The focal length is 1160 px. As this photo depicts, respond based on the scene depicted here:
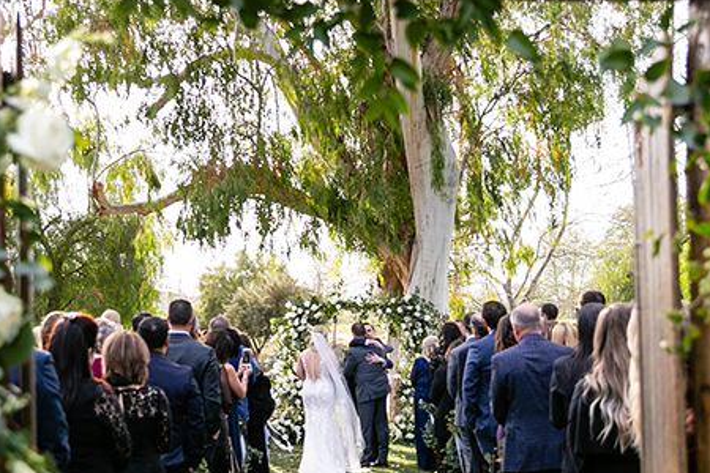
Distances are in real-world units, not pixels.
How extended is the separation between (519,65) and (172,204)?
7216 millimetres

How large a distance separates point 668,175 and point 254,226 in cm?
1509

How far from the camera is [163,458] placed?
24.4 feet

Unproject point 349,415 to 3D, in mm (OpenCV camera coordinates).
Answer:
(-71, 2298, 14793)

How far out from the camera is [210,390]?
9.10 meters

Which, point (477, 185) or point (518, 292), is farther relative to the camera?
point (518, 292)

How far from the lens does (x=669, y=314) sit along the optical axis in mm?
3027

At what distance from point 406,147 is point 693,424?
45.5ft

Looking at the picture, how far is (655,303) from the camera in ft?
11.5

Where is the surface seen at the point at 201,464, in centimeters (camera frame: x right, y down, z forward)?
(-121, 180, 905)

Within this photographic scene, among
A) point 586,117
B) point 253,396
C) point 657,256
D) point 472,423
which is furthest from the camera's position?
point 586,117

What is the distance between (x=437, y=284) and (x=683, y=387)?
14.5 meters

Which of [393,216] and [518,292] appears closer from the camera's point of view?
[393,216]

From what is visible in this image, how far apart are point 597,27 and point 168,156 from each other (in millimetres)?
6337

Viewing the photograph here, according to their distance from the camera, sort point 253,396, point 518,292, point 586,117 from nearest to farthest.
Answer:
1. point 253,396
2. point 586,117
3. point 518,292

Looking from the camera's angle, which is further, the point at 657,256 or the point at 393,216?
the point at 393,216

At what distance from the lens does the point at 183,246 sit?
18485mm

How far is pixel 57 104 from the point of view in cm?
1582

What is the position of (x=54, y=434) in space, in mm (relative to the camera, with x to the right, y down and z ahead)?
(-1259, 829, 4813)

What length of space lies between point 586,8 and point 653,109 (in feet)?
39.8

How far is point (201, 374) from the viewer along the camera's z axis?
29.6ft

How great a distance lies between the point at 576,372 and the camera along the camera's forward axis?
247 inches

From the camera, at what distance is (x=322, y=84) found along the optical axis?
1513cm
